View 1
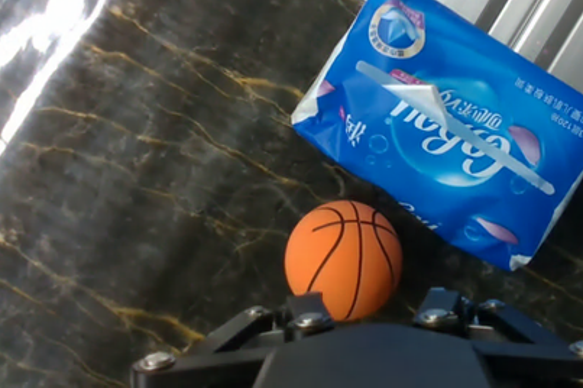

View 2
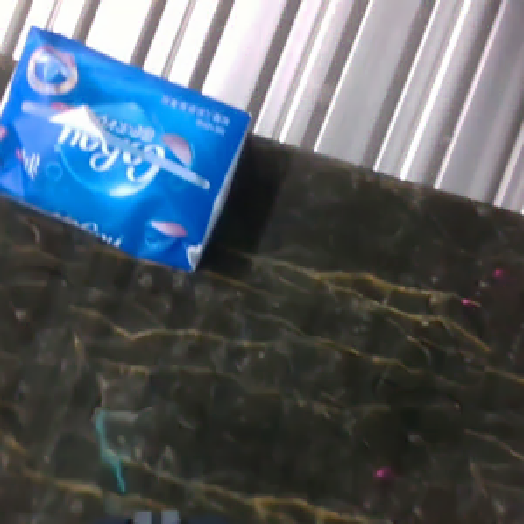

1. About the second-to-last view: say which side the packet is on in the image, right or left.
Right.
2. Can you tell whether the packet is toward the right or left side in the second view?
Left.
